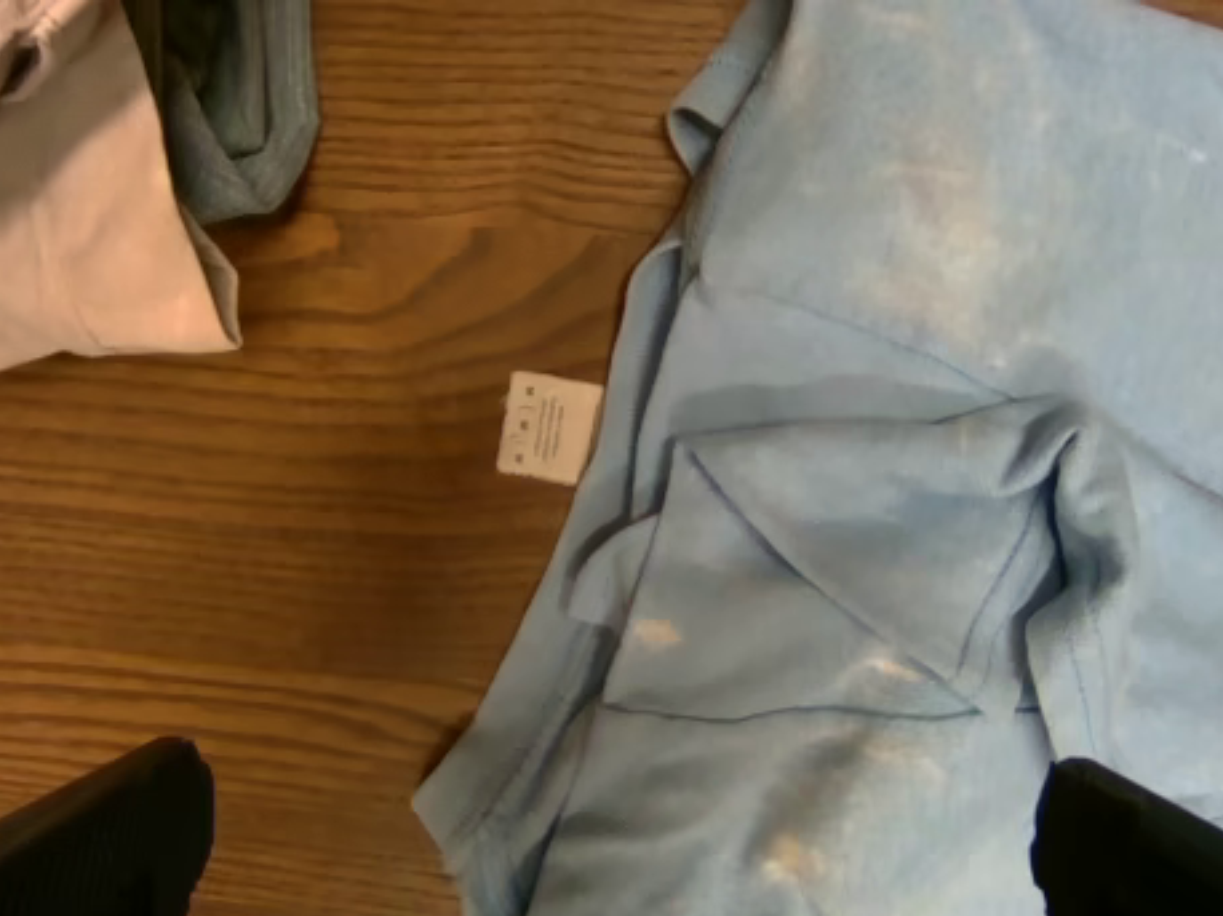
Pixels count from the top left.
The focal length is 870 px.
1. Which border of the frame, left or right, lies nearest the light blue T-shirt located at <1029, 503>?
right
2. Turning the photo upside down by flipping it top to bottom, on which side would the light blue T-shirt located at <1029, 503> appear, right or left?
right
